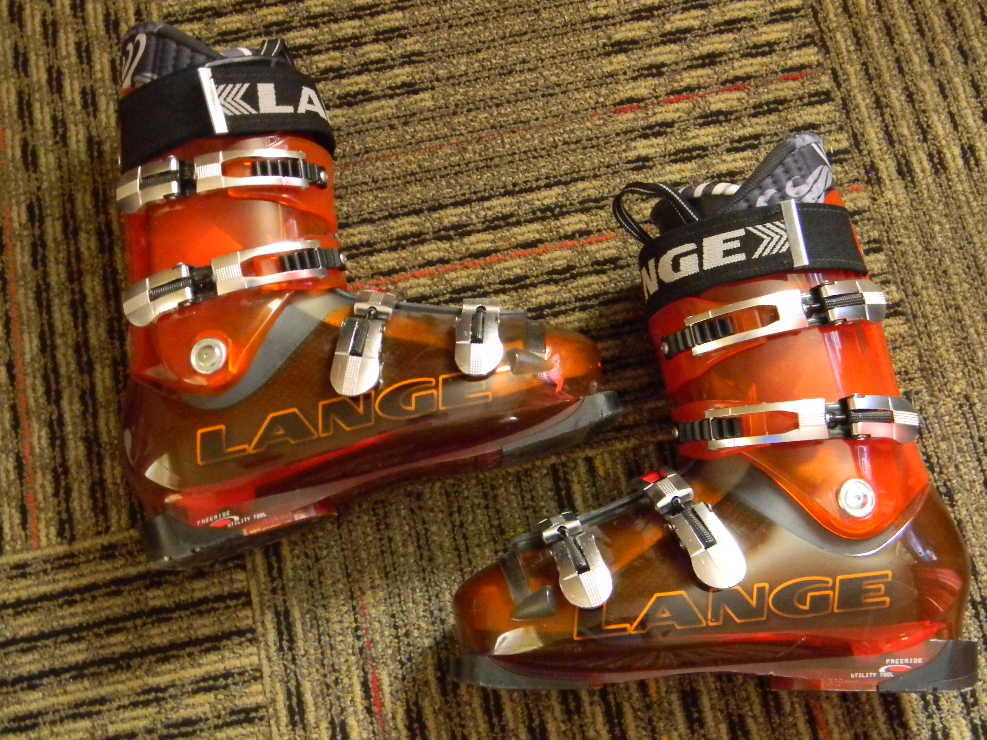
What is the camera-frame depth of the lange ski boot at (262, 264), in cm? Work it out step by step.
Edge pixels: (164, 24), (164, 567)
Real size across the view ≈ 37.1 cm
Size in pixels = 567 - 24 = 543 px
Focal length ≈ 1170 px
Depth = focal length * real size / size in pixels = 1170 * 37.1 / 543 = 79.9 cm
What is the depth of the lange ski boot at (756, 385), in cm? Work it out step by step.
Edge pixels: (802, 132), (802, 687)
Real size across the view ≈ 36.3 cm
Size in pixels = 687 - 132 = 555 px
Depth = focal length * real size / size in pixels = 1170 * 36.3 / 555 = 76.5 cm
